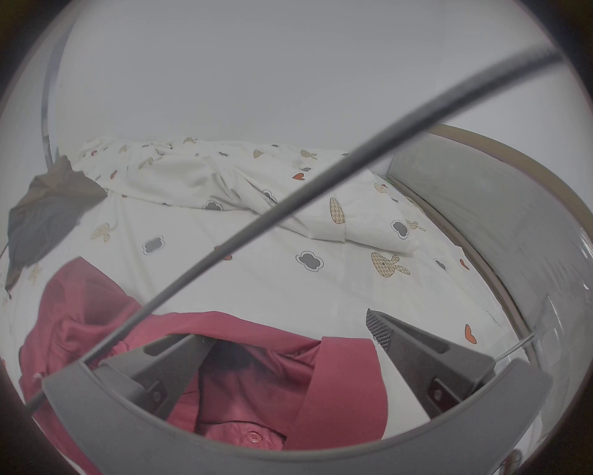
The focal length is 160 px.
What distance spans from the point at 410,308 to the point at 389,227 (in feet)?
0.510

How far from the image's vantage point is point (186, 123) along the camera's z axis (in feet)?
2.046

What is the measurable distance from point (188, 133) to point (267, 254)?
2.881 ft

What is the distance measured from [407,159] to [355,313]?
91.1 centimetres

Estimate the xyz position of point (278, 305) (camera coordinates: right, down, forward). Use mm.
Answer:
(-22, 87, 195)

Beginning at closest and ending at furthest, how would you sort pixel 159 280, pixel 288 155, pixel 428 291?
1. pixel 159 280
2. pixel 428 291
3. pixel 288 155

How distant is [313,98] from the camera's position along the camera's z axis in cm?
62.4

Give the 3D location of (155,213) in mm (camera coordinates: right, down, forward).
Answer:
(-323, -56, 293)

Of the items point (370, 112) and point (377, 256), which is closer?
point (377, 256)

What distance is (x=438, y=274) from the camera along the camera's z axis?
0.285 m

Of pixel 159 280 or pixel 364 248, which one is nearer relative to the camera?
pixel 159 280

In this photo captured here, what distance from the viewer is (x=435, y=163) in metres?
0.533

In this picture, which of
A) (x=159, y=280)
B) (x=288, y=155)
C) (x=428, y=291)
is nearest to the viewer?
(x=159, y=280)

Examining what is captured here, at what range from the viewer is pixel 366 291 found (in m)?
0.232

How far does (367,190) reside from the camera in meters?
0.399

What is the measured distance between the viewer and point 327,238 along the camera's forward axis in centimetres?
30.0

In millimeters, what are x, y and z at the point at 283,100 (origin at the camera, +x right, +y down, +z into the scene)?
(-59, -654, 619)

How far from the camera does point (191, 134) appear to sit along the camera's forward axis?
2.180 feet

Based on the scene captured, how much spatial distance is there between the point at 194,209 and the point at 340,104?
82.0 centimetres

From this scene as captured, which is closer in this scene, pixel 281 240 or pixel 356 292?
pixel 356 292

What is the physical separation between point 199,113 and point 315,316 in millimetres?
982

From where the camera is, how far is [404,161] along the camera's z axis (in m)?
0.744
